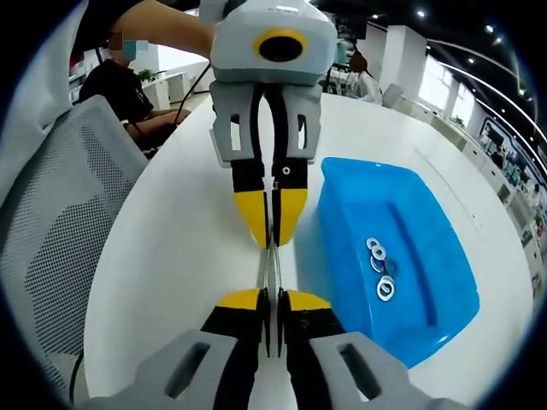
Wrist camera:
the point at (208, 297) ↔ the point at (133, 171) distance (m): 0.24
direct distance the point at (285, 213)–the point at (260, 208) (m): 0.02
range to the point at (285, 213) (m): 0.13
the point at (380, 287) depth (m): 0.12
range delta the point at (133, 171) minus the point at (208, 297) (m): 0.10
nearer of the point at (260, 208) and the point at (282, 298): point at (282, 298)
the point at (282, 298) ↔ the point at (380, 287) distance (m): 0.09
the point at (293, 54) observed depth (m): 0.08
